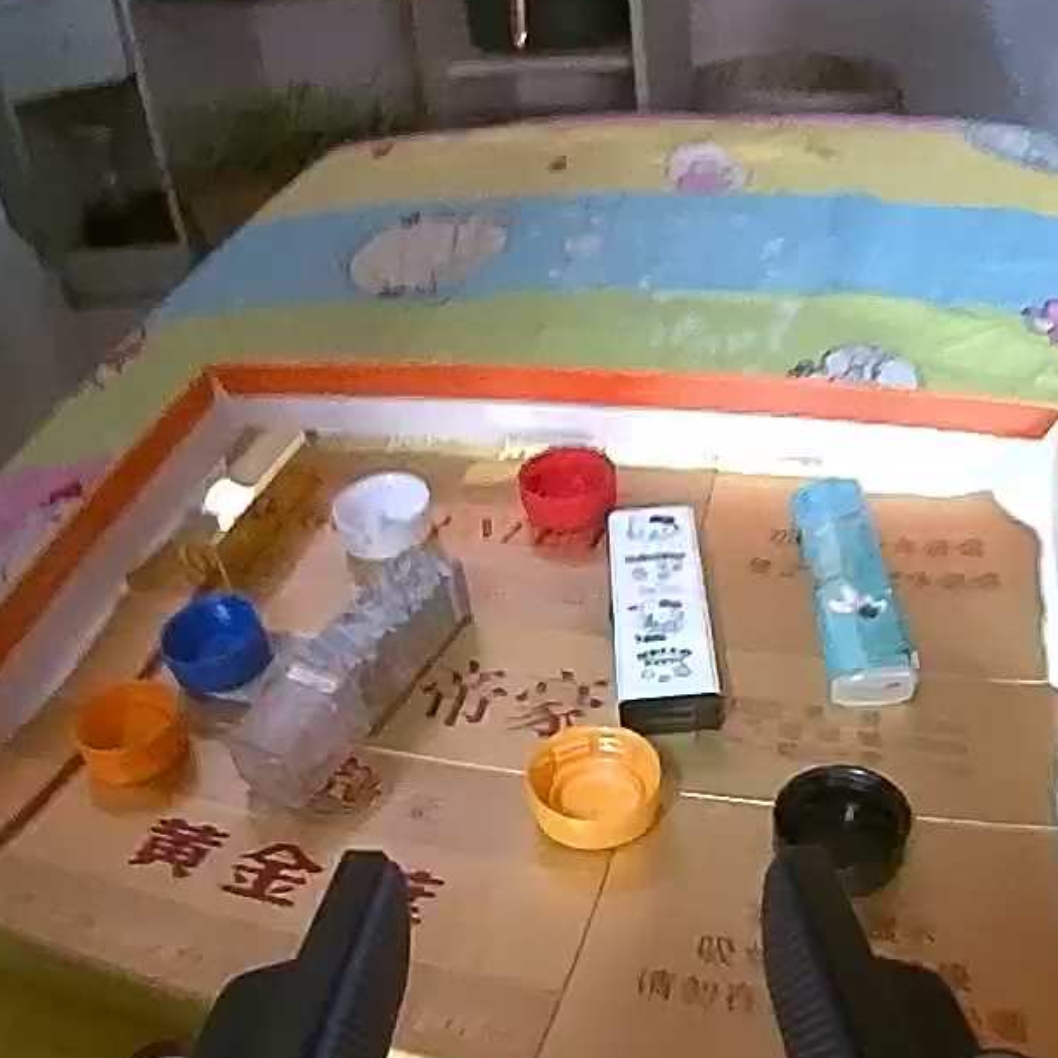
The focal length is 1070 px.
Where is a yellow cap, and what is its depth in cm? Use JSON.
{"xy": [593, 785], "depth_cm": 24.6}
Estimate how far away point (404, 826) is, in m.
0.24
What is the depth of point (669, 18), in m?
1.43
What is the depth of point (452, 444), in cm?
36.3
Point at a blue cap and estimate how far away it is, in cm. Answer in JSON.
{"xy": [217, 643], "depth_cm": 28.5}
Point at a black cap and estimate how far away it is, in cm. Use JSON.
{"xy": [844, 819], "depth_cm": 22.4}
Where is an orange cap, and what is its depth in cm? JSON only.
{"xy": [130, 729], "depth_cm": 26.7}
